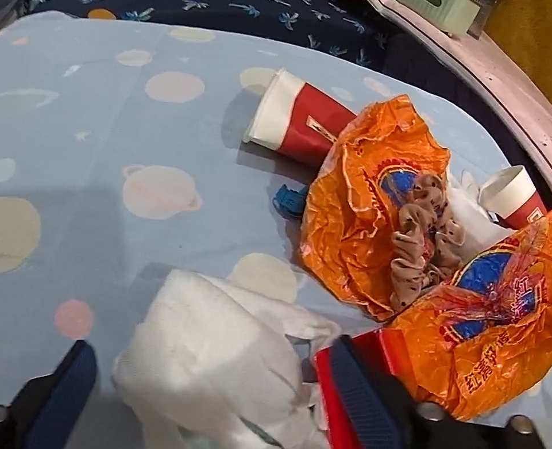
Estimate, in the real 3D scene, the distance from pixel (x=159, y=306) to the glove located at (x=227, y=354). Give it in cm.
roughly 3.1 centimeters

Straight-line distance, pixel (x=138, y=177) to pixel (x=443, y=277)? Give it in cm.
It's about 19.0 centimeters.

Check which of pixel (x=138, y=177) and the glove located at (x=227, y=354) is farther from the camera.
Pixel (x=138, y=177) is further away.

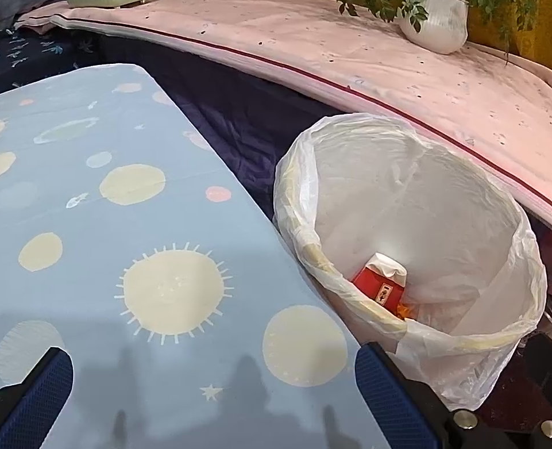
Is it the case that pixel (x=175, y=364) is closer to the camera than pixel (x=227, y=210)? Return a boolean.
true

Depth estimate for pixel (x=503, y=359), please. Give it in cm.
Pixel (x=503, y=359) sits about 23.4 centimeters away.

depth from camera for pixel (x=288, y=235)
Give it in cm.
Pixel (x=288, y=235) sits about 23.8 centimeters away.

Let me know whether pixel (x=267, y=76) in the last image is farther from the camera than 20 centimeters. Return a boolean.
true

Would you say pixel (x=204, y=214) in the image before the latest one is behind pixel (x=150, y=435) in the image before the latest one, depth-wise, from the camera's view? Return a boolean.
true

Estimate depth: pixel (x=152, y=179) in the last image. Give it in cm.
Maybe 27.1 centimeters.

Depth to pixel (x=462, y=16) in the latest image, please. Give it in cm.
The camera is 57.1 centimeters from pixel (x=462, y=16) in the latest image.

